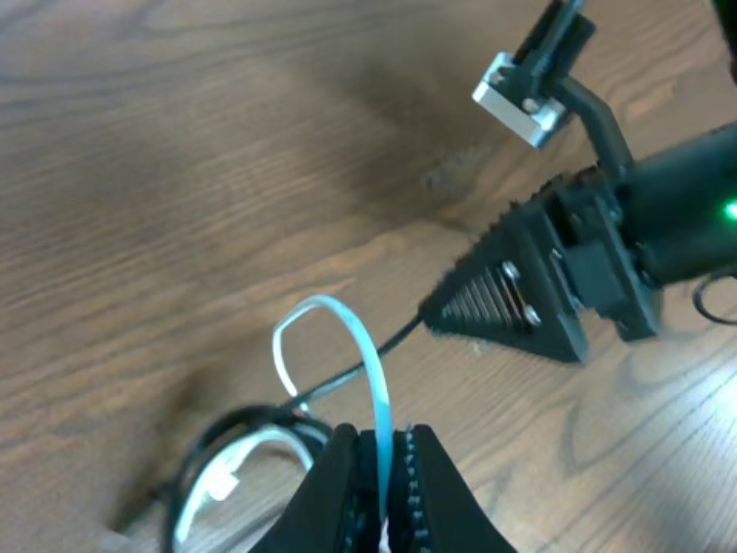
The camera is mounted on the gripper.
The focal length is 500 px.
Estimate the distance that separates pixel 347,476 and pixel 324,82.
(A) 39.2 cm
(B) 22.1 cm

A

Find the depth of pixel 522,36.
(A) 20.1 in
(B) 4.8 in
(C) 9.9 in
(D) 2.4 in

A

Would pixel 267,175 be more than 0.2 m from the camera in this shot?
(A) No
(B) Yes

B

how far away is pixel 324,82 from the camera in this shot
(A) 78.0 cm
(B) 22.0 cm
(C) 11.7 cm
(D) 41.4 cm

D

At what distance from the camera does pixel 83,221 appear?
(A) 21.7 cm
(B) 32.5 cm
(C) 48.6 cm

B

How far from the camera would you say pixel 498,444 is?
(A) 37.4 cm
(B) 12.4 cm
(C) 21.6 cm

A

